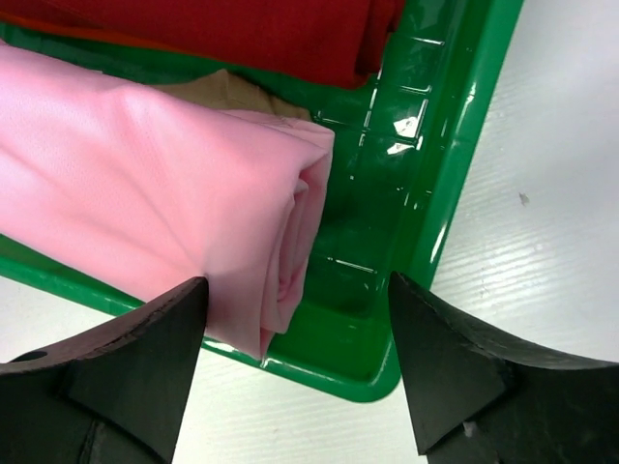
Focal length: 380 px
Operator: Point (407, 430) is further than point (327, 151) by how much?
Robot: About 0.099 meters further away.
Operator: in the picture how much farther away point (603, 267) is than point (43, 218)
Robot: It's 0.041 meters deeper.
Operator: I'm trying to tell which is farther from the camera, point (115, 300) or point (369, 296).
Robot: The farther one is point (369, 296).
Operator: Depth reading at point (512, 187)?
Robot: Roughly 0.202 meters from the viewpoint.
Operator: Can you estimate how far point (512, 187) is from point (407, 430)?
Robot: About 0.158 meters.
